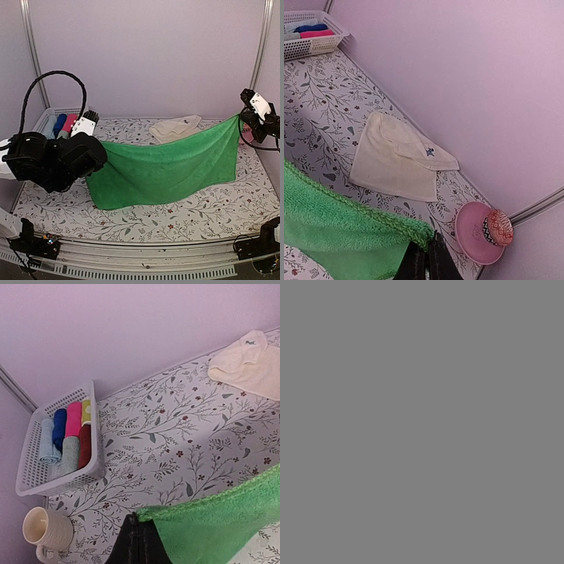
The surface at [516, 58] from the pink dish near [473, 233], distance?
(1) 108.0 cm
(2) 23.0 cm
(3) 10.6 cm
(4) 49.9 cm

(4) 49.9 cm

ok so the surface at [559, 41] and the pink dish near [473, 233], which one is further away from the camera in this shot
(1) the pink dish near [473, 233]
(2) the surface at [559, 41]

(1) the pink dish near [473, 233]

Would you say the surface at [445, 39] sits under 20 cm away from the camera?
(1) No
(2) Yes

(1) No

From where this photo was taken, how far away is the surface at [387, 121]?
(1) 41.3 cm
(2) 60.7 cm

(2) 60.7 cm

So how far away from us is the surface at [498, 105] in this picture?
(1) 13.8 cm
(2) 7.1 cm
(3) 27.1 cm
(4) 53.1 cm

(4) 53.1 cm

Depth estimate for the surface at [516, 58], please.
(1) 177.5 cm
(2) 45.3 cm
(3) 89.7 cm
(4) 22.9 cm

(2) 45.3 cm

